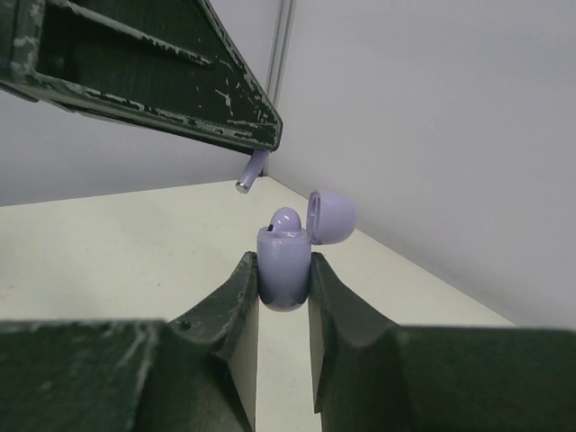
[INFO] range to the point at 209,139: 138 mm.
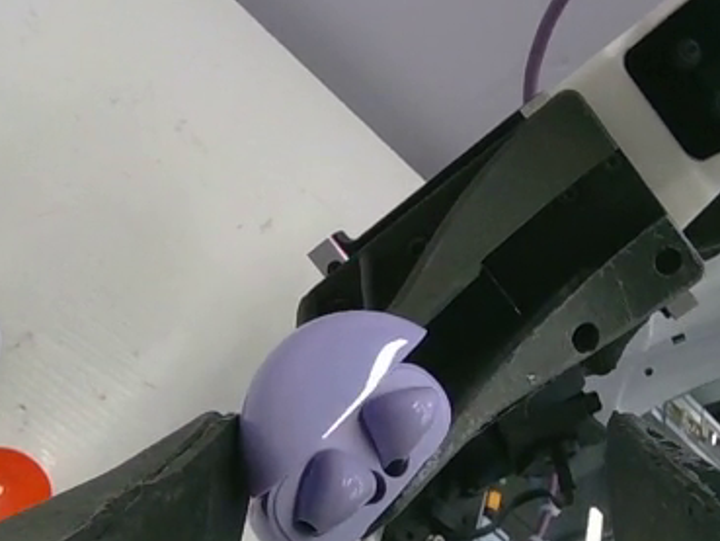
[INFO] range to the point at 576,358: 199 mm.
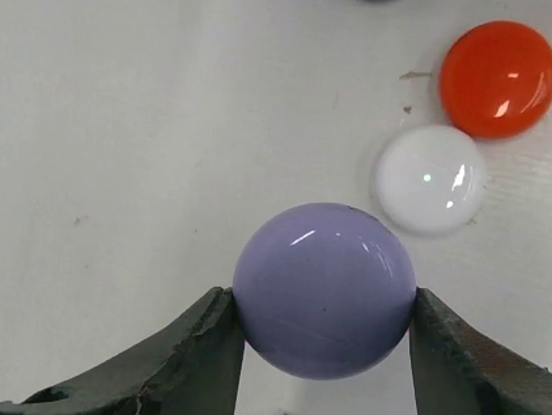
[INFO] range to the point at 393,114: 245 mm.
